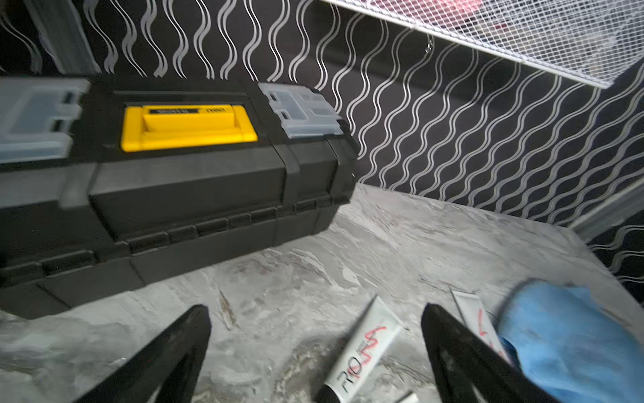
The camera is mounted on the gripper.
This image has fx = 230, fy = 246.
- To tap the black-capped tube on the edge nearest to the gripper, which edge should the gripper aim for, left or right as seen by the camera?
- left
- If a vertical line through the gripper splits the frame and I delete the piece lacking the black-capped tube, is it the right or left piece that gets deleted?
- left
